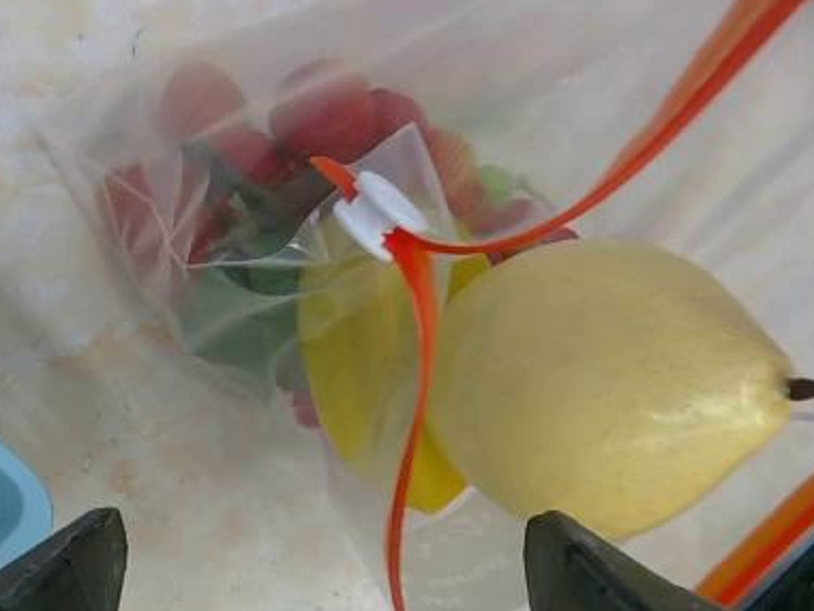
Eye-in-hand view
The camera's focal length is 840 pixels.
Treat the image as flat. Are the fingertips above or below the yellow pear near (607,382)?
Below.

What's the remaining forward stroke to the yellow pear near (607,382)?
4.1cm.

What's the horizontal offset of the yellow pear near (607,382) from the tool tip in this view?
Right by 6.0cm.

